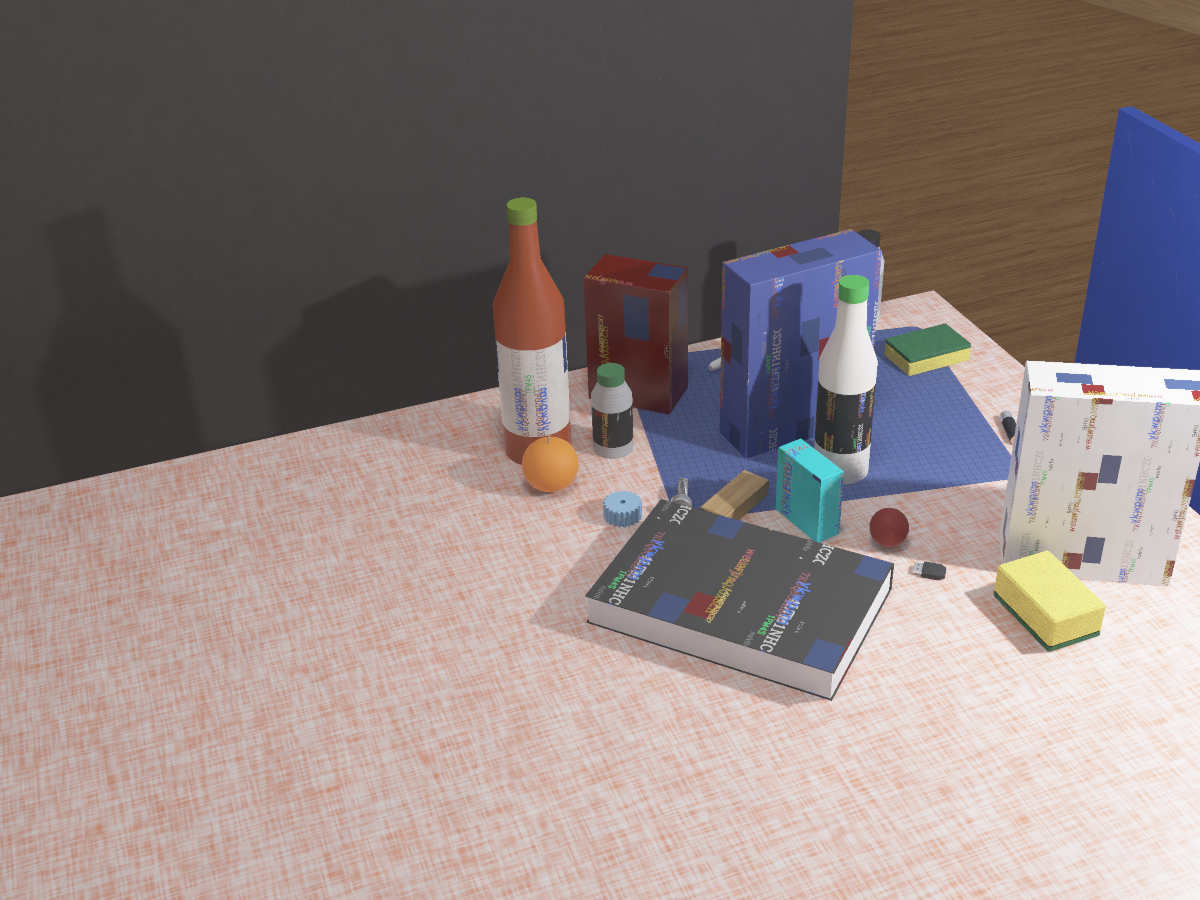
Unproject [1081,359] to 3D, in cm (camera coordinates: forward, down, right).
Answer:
(210.9, -12.9, 68.6)

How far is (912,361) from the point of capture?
176.1 cm

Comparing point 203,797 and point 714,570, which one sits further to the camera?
point 714,570

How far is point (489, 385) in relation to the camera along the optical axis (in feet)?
6.96

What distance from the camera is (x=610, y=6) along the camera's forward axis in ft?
6.17

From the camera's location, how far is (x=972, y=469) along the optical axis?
5.297 feet

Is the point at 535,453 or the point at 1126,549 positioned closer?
the point at 1126,549

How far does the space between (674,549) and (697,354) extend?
430 mm

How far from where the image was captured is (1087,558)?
56.76 inches

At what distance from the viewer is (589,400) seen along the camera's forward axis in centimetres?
175.4

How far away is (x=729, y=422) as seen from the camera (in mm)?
1657

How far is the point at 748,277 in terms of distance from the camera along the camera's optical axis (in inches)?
60.38

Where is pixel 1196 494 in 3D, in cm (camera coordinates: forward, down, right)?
(193.6, 5.8, 78.0)

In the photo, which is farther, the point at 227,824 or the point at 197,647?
the point at 197,647

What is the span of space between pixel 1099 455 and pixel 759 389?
375mm

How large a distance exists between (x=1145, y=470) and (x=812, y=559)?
31.9 cm

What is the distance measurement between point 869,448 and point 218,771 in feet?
2.46
